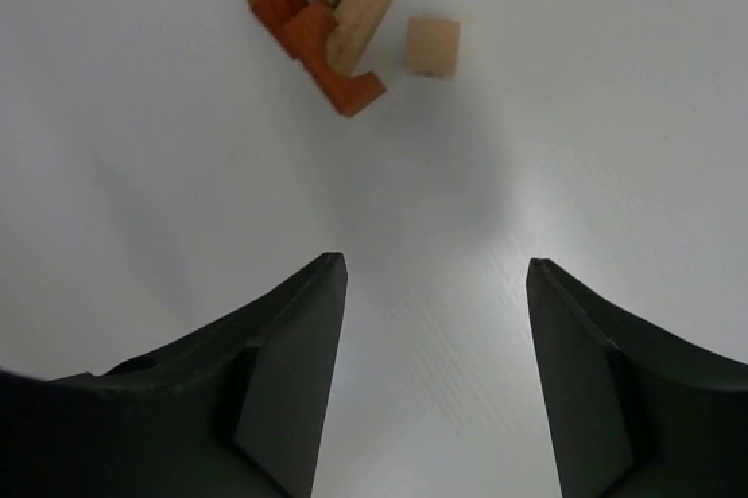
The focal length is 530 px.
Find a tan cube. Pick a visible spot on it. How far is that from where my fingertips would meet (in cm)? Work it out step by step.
Where the fingertips would meet: at (431, 272), depth ≈ 14.9 cm
Tan cube: at (433, 37), depth ≈ 30.6 cm
Forward = object depth - fingertip depth = 30.6 - 14.9 = 15.7 cm
Right of the fingertips ≈ -0.2 cm
Down from the fingertips ≈ -11.3 cm
Total distance = √(forward² + right² + down²) = √(15.7² + (-0.2)² + (-11.3)²) = 19.3 cm
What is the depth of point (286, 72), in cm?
33.7
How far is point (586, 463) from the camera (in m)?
0.091
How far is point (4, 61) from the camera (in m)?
0.340
